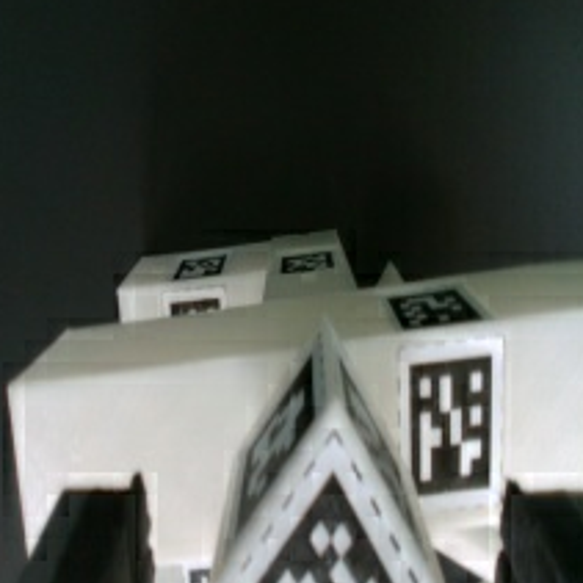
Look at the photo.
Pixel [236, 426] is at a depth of 11 cm.
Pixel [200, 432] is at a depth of 11 cm.
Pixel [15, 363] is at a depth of 21 cm.
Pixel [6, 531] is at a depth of 22 cm.
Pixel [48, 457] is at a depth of 11 cm.
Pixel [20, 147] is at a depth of 20 cm.
